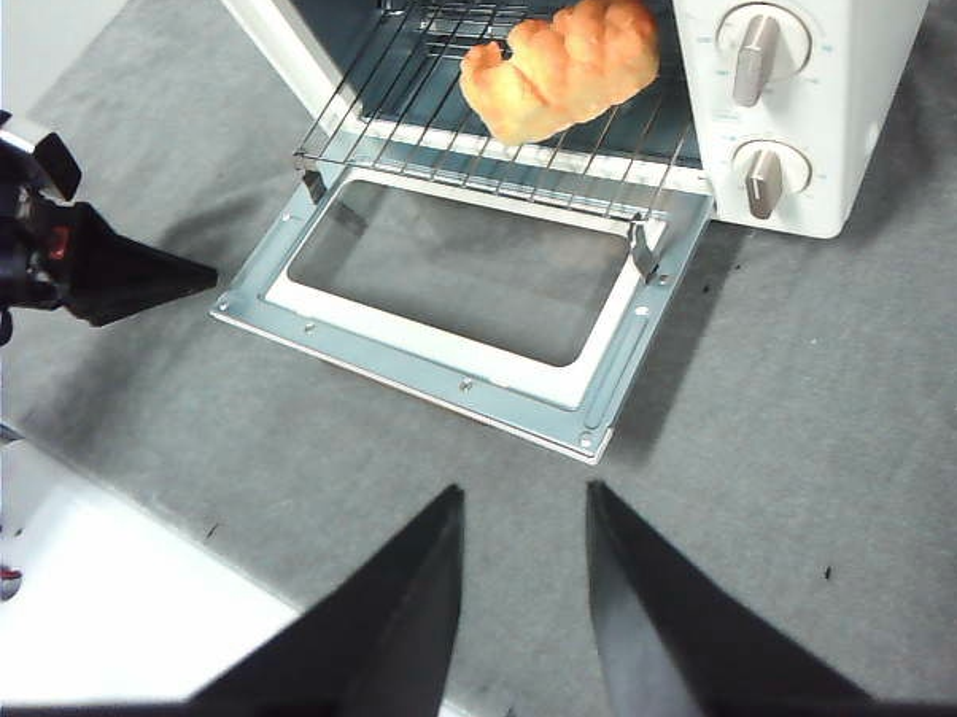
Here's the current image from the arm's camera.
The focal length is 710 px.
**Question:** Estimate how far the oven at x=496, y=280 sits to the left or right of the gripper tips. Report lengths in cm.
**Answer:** Left by 1.6 centimetres

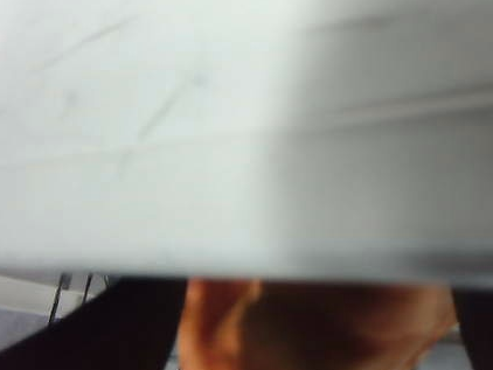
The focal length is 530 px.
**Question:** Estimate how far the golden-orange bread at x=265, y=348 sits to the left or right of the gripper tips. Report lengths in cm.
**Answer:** Left by 1.3 centimetres

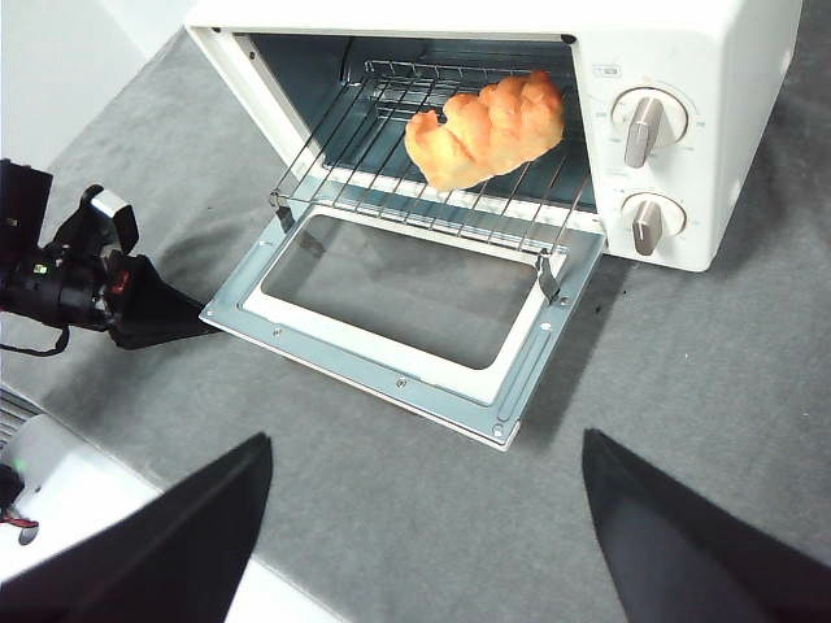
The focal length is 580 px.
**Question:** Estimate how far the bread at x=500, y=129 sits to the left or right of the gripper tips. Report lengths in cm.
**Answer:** Right by 4.8 centimetres

